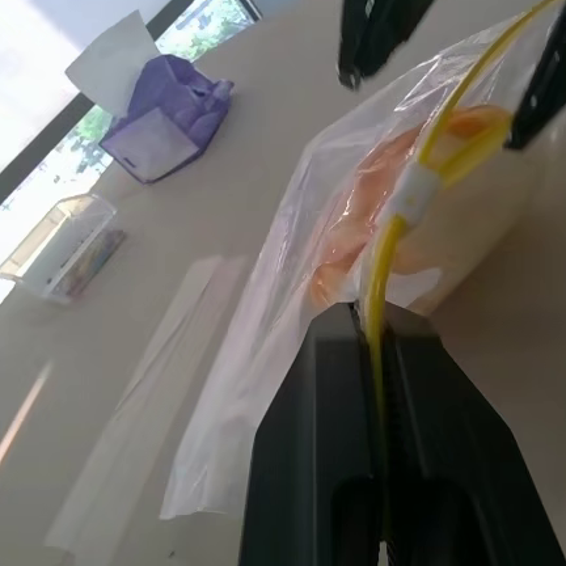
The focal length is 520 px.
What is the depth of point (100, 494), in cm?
24.4
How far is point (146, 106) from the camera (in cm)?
46.0
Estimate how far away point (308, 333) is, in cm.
8.1
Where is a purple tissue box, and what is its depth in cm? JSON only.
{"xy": [170, 123], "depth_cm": 46.4}
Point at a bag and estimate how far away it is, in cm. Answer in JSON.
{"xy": [319, 270], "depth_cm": 17.0}
